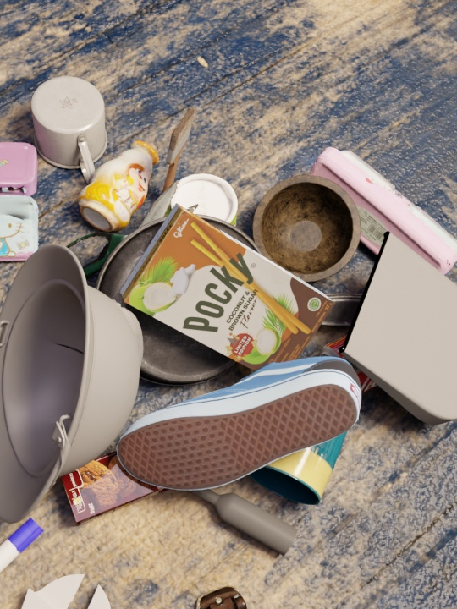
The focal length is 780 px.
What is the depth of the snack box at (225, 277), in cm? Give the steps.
Opposite edges: (145, 250), (305, 346)
Physical size: about 18.3 cm
Apparent size = sqrt((305 - 145)^2 + (346 - 250)^2) = 187 px
Depth = focal length * physical size / apparent size = 780 * 18.3 / 187 = 76.3 cm
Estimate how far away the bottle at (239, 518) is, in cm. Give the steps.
Opposite edges: (196, 491), (292, 546)
Physical size: about 11.1 cm
Apparent size = sqrt((292 - 196)^2 + (546 - 491)^2) = 111 px
Depth = focal length * physical size / apparent size = 780 * 11.1 / 111 = 78.0 cm
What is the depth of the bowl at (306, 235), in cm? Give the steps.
Opposite edges: (252, 228), (360, 228)
Physical size: about 12.4 cm
Apparent size = 360 - 252 = 108 px
Depth = focal length * physical size / apparent size = 780 * 12.4 / 108 = 89.6 cm
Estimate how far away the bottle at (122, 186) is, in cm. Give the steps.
Opposite edges: (149, 144), (91, 225)
Physical size: about 11.3 cm
Apparent size = sqrt((149 - 91)^2 + (225 - 144)^2) = 100 px
Depth = focal length * physical size / apparent size = 780 * 11.3 / 100 = 88.1 cm
